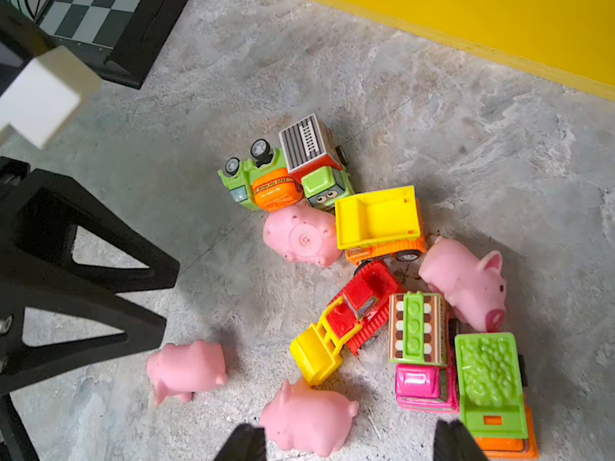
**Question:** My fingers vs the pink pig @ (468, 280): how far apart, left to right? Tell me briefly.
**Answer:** It comes to 5.6 centimeters to the right.

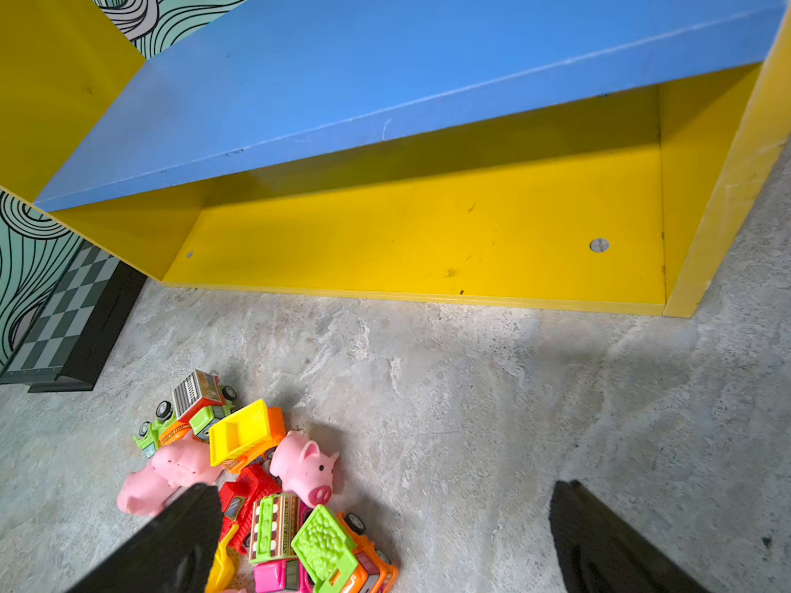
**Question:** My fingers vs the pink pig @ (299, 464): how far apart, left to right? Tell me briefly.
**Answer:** It comes to 4.7 centimeters to the left.

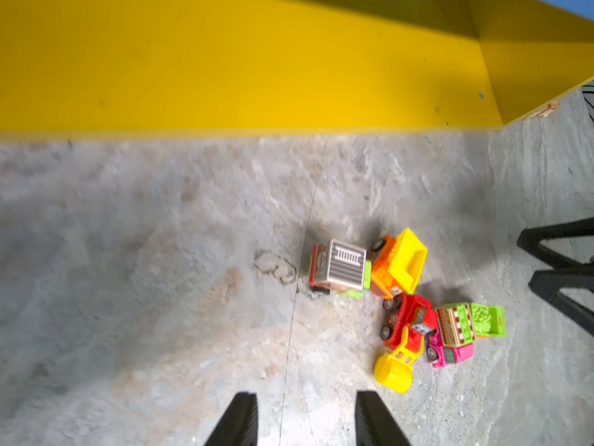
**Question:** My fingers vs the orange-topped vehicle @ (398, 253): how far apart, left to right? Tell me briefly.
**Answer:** It comes to 6.9 centimeters to the right.

